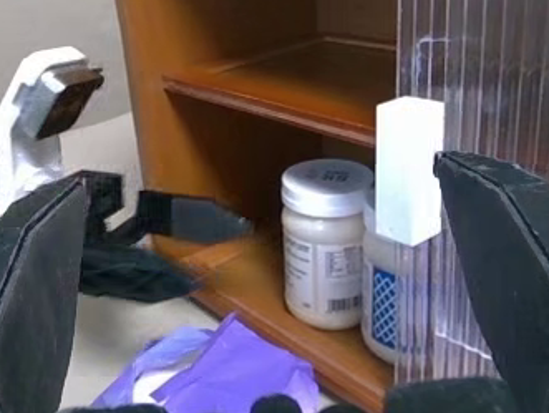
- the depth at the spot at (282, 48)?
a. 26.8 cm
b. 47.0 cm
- b
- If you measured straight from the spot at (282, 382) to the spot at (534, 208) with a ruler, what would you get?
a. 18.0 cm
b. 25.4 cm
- b
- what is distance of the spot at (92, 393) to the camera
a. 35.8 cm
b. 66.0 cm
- a
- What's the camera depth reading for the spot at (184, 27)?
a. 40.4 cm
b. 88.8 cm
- a
